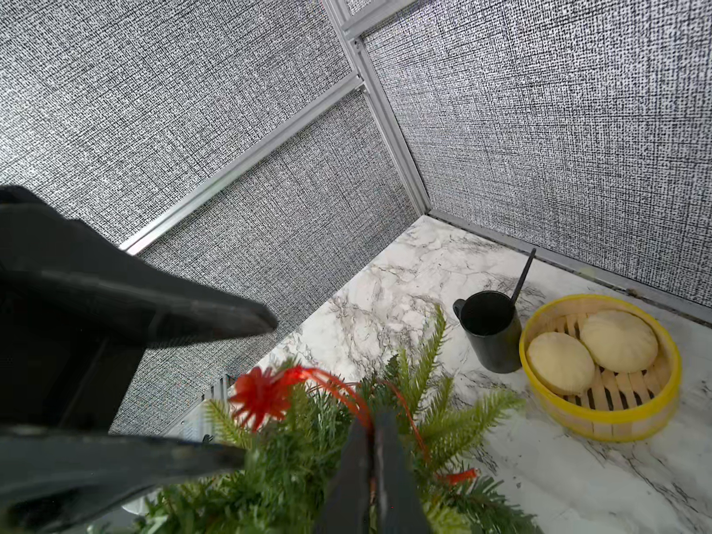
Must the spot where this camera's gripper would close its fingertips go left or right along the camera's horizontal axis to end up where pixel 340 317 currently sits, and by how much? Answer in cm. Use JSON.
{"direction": "left", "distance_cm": 4.5}

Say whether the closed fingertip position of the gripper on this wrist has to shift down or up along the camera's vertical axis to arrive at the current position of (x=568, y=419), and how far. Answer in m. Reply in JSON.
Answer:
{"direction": "down", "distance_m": 0.126}

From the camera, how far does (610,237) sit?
46.0cm

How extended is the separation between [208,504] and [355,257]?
2.579ft

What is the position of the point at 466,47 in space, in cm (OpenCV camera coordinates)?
(18.0, -33.3, 46.7)

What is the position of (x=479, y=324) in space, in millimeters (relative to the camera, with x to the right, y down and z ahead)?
(202, 86, 477)

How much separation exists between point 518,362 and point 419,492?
1.490ft

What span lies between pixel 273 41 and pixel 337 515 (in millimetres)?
796

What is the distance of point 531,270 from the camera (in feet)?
1.857

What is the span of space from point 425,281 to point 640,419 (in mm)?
435

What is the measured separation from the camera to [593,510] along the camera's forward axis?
0.321 metres

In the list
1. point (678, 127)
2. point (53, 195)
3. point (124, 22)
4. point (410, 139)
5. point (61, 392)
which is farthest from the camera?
point (410, 139)

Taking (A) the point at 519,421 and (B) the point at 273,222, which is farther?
(B) the point at 273,222

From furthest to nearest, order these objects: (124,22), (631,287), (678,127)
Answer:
(124,22) > (631,287) > (678,127)

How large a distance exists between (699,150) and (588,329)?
0.729 feet

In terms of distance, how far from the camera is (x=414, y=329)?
2.047 ft

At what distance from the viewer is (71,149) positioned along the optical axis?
0.587 metres

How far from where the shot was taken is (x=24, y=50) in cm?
52.1

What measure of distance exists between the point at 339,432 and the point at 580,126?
0.474 meters

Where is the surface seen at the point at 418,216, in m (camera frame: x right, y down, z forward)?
(0.206, -0.153, 0.954)

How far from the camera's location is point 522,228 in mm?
627

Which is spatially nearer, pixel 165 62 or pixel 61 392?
pixel 61 392

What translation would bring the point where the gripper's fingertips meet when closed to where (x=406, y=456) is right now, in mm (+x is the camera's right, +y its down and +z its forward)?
(7, -3, -18)

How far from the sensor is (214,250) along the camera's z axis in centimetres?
75.4

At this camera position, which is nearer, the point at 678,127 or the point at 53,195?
the point at 678,127

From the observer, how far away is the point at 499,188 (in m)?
0.617

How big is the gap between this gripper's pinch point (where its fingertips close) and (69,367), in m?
0.114
